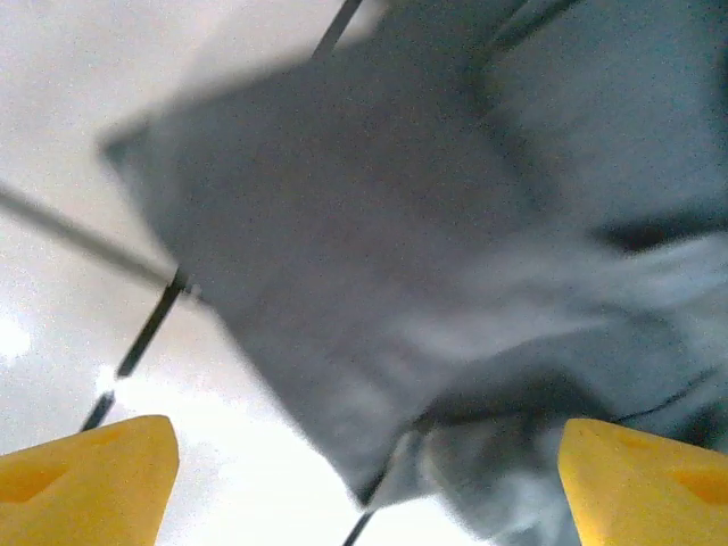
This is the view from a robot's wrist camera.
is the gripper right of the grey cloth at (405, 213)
nope

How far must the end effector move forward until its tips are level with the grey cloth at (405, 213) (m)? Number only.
0.071

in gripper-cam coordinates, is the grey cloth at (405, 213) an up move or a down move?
up

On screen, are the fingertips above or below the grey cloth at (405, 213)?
below

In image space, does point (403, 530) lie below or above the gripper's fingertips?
below

